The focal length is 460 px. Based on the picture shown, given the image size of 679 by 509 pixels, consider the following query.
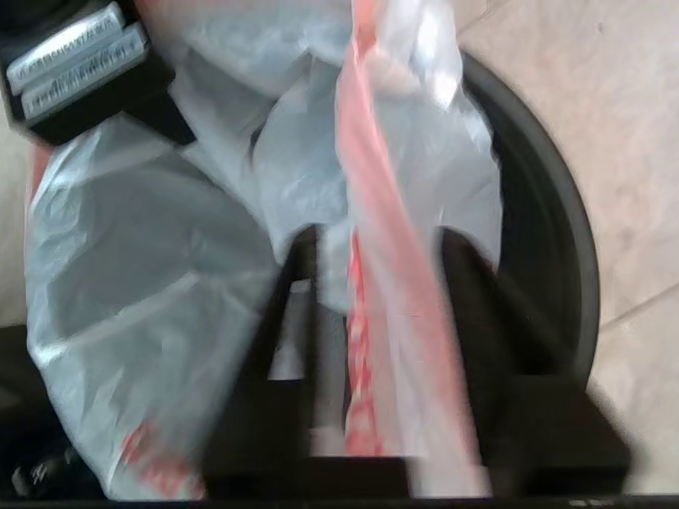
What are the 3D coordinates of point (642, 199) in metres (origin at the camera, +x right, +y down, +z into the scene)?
(0.267, -0.049, 0.396)

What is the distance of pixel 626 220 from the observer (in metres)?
0.401

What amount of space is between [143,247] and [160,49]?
5.36 inches

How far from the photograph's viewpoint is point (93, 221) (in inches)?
9.99

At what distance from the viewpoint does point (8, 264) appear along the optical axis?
523mm

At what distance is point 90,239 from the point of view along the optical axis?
0.254 meters

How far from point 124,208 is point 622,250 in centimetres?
40.4

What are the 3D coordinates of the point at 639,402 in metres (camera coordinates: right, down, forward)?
(0.271, 0.134, 0.405)

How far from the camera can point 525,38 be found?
41.3cm

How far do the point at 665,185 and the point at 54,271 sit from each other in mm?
463

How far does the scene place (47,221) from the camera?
9.48 inches

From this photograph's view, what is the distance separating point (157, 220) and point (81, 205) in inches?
1.73

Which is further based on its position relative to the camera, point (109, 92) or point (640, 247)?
point (640, 247)

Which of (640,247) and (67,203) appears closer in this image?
(67,203)

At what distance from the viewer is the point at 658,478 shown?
405 millimetres

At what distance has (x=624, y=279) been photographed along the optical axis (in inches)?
15.91

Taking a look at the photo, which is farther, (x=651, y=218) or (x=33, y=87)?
(x=651, y=218)

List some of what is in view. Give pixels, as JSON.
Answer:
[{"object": "bin", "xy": [555, 255]}]
